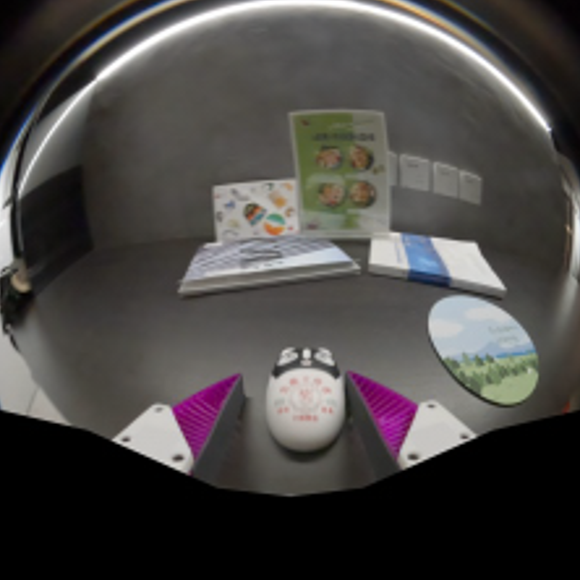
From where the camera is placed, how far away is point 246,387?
0.644 feet

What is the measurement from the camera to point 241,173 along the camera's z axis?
0.543m

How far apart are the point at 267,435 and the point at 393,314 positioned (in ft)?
0.717

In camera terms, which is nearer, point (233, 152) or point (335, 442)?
point (335, 442)

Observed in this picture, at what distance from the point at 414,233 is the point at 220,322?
0.553 metres

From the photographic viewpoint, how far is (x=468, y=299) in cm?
29.9

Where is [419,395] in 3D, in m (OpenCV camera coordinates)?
(0.120, 0.099, 0.171)

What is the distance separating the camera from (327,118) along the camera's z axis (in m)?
0.389

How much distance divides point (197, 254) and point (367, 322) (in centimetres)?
37.9

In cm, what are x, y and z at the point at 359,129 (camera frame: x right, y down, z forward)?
(15.1, -35.2, 39.1)

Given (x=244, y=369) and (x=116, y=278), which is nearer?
(x=244, y=369)

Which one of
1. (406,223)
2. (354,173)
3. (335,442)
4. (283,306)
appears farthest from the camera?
(406,223)

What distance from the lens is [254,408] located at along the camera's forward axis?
0.176m

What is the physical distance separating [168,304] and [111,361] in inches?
5.51

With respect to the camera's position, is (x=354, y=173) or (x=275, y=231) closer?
(x=354, y=173)

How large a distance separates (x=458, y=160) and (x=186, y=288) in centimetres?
74.8

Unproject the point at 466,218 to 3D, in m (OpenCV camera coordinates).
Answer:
(0.530, -0.216, 0.504)

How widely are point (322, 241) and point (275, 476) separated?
0.463 metres

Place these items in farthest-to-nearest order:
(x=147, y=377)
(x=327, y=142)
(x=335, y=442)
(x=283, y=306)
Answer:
(x=327, y=142) > (x=283, y=306) > (x=147, y=377) > (x=335, y=442)

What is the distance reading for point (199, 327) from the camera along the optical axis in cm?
27.6

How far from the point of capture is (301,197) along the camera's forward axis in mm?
492

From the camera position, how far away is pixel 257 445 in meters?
0.145

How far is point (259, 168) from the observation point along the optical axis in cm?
53.2
